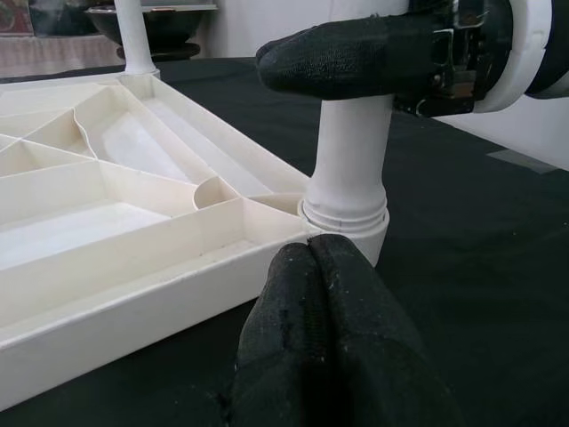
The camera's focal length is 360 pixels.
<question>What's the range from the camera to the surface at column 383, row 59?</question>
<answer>141mm</answer>
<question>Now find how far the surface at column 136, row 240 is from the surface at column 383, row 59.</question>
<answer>157mm</answer>
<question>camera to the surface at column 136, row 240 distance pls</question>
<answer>204mm</answer>
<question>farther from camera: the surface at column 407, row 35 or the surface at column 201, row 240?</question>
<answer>The surface at column 201, row 240</answer>
